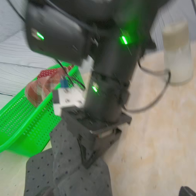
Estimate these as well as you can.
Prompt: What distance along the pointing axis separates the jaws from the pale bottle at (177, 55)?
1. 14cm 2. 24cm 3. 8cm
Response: 2

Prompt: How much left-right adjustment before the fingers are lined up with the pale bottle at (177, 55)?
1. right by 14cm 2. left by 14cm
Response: 1

